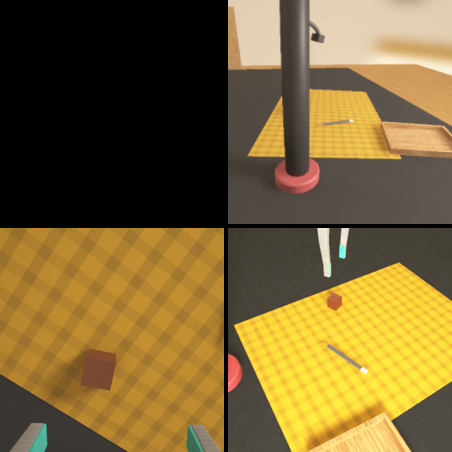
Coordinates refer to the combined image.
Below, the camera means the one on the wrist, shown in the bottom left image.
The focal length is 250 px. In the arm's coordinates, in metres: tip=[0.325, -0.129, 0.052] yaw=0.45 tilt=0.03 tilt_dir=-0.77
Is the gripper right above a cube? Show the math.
Cube: at (99, 369)
Going straight down, the gripper lands at: (117, 353)
Gap right in the image ≈ -0.015 m
Gap up in the image ≈ -0.006 m
Image right, in the arm's axes = (cos(yaw), sin(yaw)) = (cos(0.45), sin(0.45)) = (0.900, 0.435)
Image up, in the arm's axes = (-sin(yaw), cos(yaw)) = (-0.435, 0.900)
Move = gap right · image right + gap up · image up = -0.015 · (0.900, 0.435) + (-0.006) · (-0.435, 0.900) = (-0.011, -0.012) m
Target = tip + move = (0.325, -0.129) + (-0.011, -0.012) = (0.314, -0.141) m
Distance to move = √((-0.011)² + (-0.012)²) = 0.016 m
Lined up (within 0.02 m)? 0.016 < 0.02, so yes
